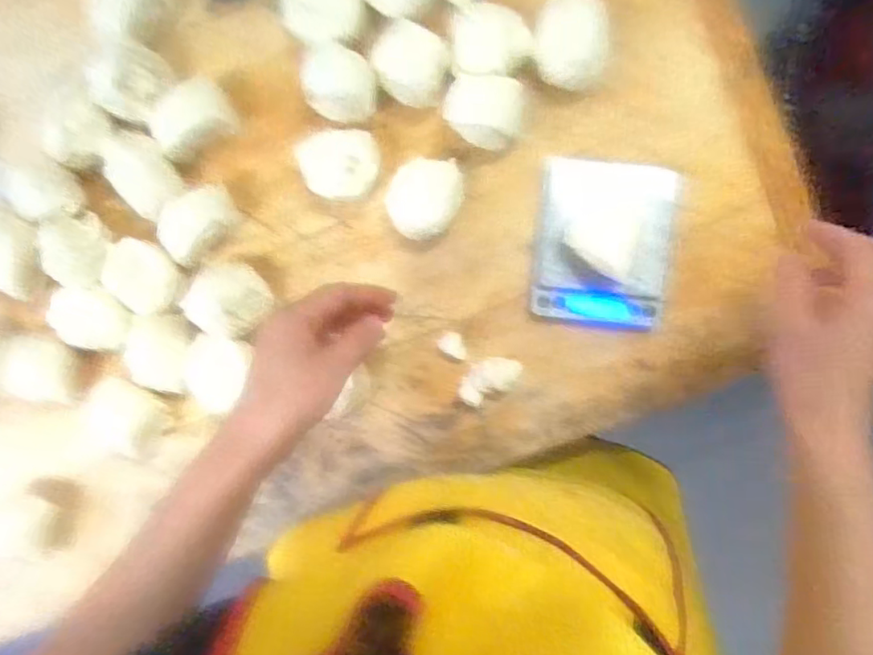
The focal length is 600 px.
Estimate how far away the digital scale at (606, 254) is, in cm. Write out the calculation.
Edges: (616, 162), (595, 328)
Real span ≈ 13.5 cm
Span in the image = √((616 - 595)² + (328 - 162)²) = 167 px
Depth = focal length · real span / span in the image = 600 · 13.5 / 167 = 48.5 cm
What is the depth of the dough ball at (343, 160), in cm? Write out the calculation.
Edges: (295, 158), (381, 159)
Real span ≈ 6.9 cm
Span in the image = √((381 - 295)² + (159 - 158)²) = 86 px
Depth = focal length · real span / span in the image = 600 · 6.9 / 86 = 48.1 cm
